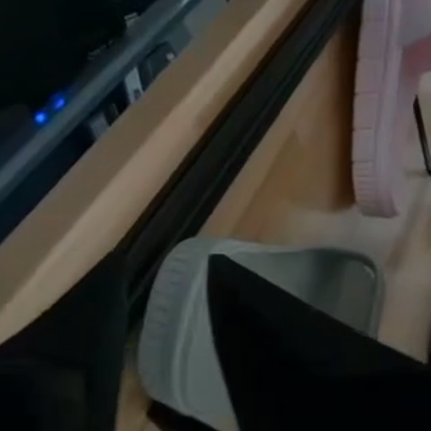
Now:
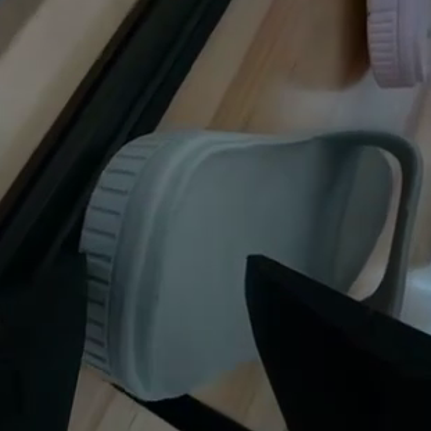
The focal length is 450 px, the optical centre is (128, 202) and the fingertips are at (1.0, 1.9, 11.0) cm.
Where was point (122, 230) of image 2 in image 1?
[172, 307]
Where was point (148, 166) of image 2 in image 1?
[190, 267]
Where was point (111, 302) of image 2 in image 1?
[166, 339]
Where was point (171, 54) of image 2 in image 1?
[213, 190]
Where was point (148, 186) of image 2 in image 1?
[189, 280]
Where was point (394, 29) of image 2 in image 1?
[371, 175]
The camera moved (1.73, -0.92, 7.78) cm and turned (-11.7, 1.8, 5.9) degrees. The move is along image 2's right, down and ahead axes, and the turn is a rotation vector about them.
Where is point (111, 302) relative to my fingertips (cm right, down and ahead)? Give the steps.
Match in image 1: (166, 339)
Lens distortion: small
With the camera's turn undone = (166, 339) rotated by (11.7, -1.8, -5.9) degrees = (159, 239)
Disparity in y = 239 - 302 = -63 px
Pixels from centre = 239 - 202 = 37 px
Depth = (focal length · move down - pixels from centre · move ahead) / disparity = (450 · (-0.92) - 37 · 7.78) / (-63) = (-414 - 287.86) / (-63) = -701.86 / (-63) = 11.1 cm
Right of the camera = (x - centre x) · depth / focal length = (111 - 128) · 11.1 / 450 = -0.4 cm
Down from the camera = (y - centre y) · depth / focal length = (302 - 202) · 11.1 / 450 = 2.5 cm
Offset = (right, down, depth) - fingertips = (-0.4, 2.5, 11.1) - (1.0, 1.9, 11.0) = (-1.4, 0.6, 0.1) cm
Between the fingers? yes
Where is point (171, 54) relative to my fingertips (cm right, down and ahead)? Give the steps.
Match in image 1: (213, 190)
Lens distortion: small
With the camera's turn undone = (213, 190) rotated by (11.7, -1.8, -5.9) degrees = (194, 88)
Disparity in y = 88 - 54 = 34 px
Pixels from centre = 88 - 202 = -114 px
Depth = (focal length · move down - pixels from centre · move ahead) / disparity = (450 · (-0.92) - (-114) · 7.78) / 34 = (-414 - (-886.92)) / 34 = 472.92 / 34 = 13.9 cm
Right of the camera = (x - centre x) · depth / focal length = (171 - 128) · 13.9 / 450 = 1.3 cm
Down from the camera = (y - centre y) · depth / focal length = (54 - 202) · 13.9 / 450 = -4.6 cm
Offset = (right, down, depth) - fingertips = (1.3, -4.6, 13.9) - (1.0, 1.9, 11.0) = (0.3, -6.5, 2.9) cm
Between the fingers? no
